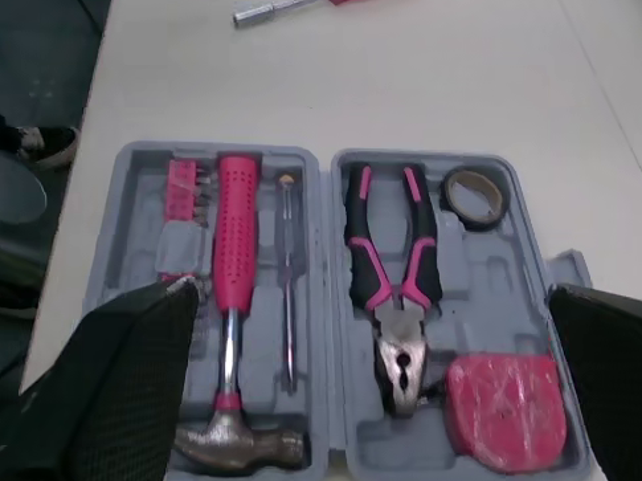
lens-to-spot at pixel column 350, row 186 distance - 310 mm
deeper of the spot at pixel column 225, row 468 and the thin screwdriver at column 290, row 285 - The thin screwdriver at column 290, row 285
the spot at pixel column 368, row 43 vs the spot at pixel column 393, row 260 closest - The spot at pixel column 393, row 260
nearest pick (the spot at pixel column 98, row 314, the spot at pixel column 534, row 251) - The spot at pixel column 98, row 314
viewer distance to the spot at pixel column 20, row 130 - 1123 mm
